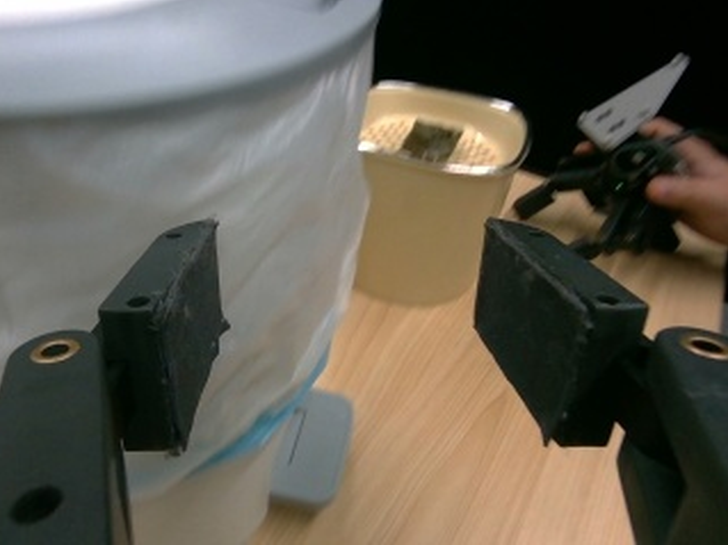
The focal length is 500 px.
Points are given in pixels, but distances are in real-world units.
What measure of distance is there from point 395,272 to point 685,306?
0.259 meters

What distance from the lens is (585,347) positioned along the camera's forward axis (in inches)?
3.13

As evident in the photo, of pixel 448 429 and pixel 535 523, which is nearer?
pixel 535 523

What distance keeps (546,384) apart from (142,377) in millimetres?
67

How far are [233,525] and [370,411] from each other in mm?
128

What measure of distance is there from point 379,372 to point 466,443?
7.4 centimetres

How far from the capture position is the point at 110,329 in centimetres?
7.2

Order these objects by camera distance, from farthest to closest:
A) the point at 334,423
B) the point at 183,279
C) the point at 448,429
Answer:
the point at 448,429 > the point at 334,423 > the point at 183,279

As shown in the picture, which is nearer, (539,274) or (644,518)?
(644,518)

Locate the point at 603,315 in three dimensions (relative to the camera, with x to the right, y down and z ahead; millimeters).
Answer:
(36, 6, 77)

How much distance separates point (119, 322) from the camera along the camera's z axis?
7.1 cm

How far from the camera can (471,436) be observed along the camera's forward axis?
1.064ft

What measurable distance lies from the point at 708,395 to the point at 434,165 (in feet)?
0.907

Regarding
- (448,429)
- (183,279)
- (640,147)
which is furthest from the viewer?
(640,147)

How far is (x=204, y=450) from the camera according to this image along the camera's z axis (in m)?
0.147

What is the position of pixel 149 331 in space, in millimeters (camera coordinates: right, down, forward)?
(-32, 9, 72)

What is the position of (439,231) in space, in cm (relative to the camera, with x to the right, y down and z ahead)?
(5.3, -2.9, 36.3)

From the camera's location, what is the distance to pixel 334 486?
254 mm

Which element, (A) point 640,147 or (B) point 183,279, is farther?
(A) point 640,147

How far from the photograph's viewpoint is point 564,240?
507 mm

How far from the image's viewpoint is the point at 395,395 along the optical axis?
34.1cm

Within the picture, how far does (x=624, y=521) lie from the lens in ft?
0.969
